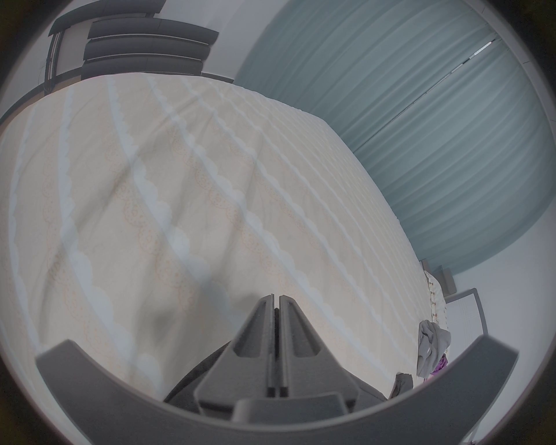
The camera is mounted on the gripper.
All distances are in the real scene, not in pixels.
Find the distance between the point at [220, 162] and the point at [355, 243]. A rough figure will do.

Just about 11 in.

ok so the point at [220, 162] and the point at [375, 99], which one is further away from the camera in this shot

The farther one is the point at [375, 99].

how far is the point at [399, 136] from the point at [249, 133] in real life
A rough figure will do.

I'd say 52 in.

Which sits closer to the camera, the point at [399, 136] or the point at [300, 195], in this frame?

Closer: the point at [300, 195]

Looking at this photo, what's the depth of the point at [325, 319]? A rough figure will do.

That's 6 in.

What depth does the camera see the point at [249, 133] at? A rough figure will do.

Roughly 10 in from the viewpoint.

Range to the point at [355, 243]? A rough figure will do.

I'd say 11 in.

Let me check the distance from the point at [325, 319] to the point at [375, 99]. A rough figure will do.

Just about 59 in.

